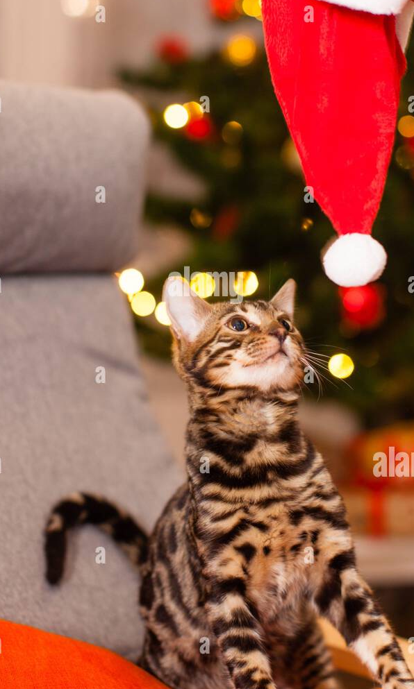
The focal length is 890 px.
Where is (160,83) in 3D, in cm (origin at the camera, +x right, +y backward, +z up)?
(-15, -295, 87)

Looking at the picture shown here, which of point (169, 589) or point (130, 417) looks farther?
point (130, 417)

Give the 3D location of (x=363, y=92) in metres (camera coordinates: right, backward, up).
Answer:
(0.16, -0.92, 0.26)

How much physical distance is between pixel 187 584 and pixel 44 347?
0.48 meters

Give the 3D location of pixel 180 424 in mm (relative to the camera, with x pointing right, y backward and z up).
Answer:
(-114, -3789, -339)

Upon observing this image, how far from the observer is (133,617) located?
4.16 feet

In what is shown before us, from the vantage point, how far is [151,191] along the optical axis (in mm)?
2851

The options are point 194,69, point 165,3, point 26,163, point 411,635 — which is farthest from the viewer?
point 165,3

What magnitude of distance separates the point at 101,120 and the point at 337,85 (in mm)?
582

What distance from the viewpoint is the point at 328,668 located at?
1.14 m

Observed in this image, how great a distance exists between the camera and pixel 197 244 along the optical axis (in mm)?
2498

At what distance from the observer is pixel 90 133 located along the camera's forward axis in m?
1.38

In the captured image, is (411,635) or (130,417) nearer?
(130,417)

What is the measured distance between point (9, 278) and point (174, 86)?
172cm

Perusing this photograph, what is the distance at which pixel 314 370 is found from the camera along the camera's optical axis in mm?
1027

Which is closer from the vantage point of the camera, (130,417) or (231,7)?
(130,417)

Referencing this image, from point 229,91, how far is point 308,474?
80.3 inches

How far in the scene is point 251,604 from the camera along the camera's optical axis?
0.98 metres

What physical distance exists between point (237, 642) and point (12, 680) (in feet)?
0.84

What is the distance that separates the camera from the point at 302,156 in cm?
94

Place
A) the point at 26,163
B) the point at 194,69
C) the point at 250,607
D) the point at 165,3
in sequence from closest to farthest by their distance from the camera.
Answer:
1. the point at 250,607
2. the point at 26,163
3. the point at 194,69
4. the point at 165,3

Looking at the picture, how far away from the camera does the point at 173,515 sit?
112cm

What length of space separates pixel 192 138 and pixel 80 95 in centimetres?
127
